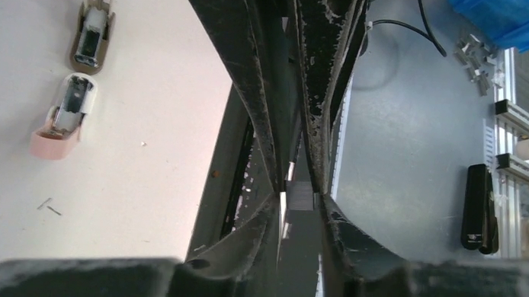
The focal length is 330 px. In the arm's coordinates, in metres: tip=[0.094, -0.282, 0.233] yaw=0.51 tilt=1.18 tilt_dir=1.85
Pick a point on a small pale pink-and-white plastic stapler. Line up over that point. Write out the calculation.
Small pale pink-and-white plastic stapler: at (57, 135)
Where the gripper would land: (192, 223)
Gap right in the picture ~ -0.117 m
Gap up in the picture ~ 0.057 m
Picture right, in the arm's axes = (cos(yaw), sin(yaw)) = (cos(0.51), sin(0.51)) = (0.873, 0.488)
Picture up, in the arm's axes = (-sin(yaw), cos(yaw)) = (-0.488, 0.873)
Move = gap right * picture right + gap up * picture up = -0.117 * (0.873, 0.488) + 0.057 * (-0.488, 0.873) = (-0.130, -0.007) m
New position = tip + move = (0.094, -0.282) + (-0.130, -0.007) = (-0.036, -0.289) m
Length of the move = sqrt((-0.130)**2 + (-0.007)**2) = 0.130 m
Lined up already (within 0.02 m)? 0.130 >= 0.02, so no
